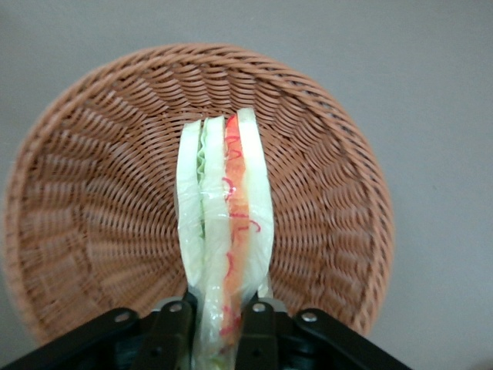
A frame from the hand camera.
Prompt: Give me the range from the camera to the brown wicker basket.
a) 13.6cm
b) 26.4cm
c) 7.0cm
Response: b

